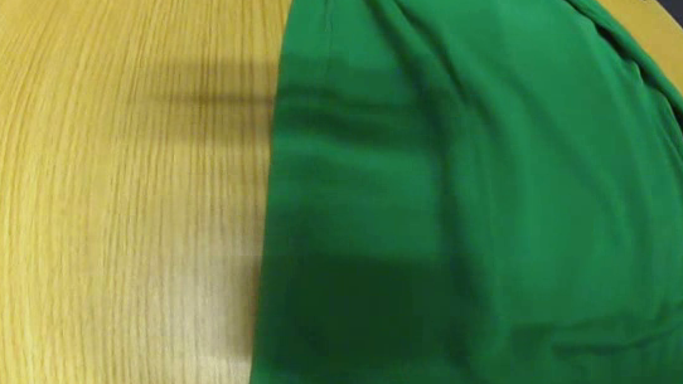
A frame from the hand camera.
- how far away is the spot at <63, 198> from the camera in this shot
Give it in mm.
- ~132 millimetres
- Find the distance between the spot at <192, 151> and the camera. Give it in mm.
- ~148 millimetres
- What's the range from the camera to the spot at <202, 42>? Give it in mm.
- ~165 millimetres
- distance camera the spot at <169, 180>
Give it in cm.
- ~14.3 centimetres
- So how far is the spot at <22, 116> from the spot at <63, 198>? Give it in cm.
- ~5.6 centimetres
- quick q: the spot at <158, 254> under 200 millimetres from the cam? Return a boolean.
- True
